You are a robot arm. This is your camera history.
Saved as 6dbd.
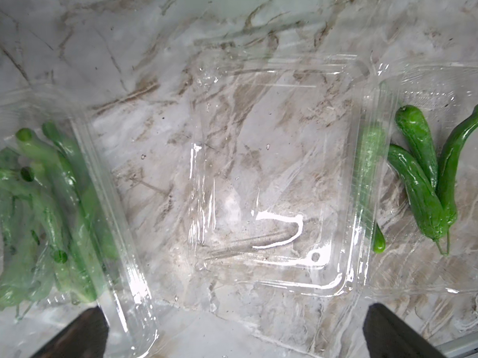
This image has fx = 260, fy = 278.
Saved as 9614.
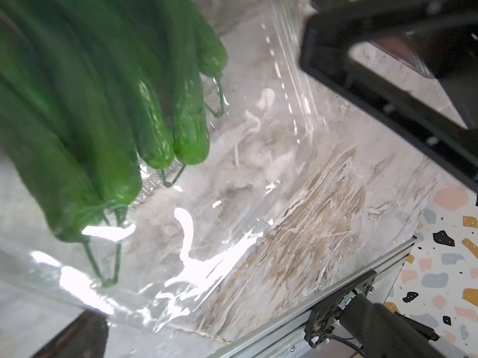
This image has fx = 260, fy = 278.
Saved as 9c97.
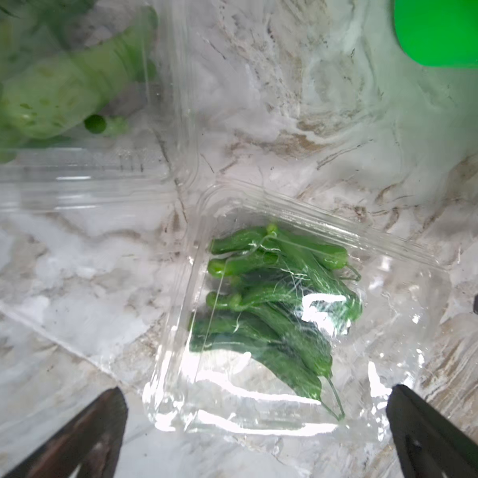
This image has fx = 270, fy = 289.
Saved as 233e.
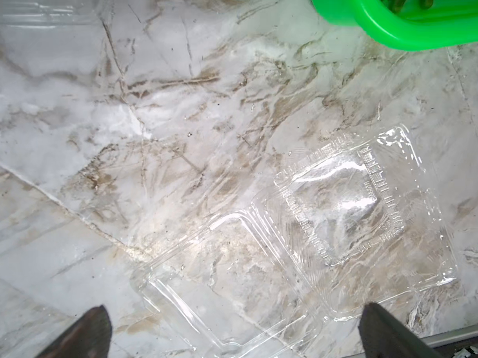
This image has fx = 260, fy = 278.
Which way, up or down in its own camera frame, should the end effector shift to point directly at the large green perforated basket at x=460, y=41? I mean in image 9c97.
up
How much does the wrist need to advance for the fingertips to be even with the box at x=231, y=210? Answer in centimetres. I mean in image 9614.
11.7
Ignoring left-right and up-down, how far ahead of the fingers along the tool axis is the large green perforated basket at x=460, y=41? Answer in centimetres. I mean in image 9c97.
14.1
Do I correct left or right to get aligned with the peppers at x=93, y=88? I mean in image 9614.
left
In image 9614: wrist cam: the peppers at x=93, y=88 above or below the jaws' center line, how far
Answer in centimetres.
up by 6.8
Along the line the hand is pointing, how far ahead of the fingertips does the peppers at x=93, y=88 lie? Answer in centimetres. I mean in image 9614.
4.1
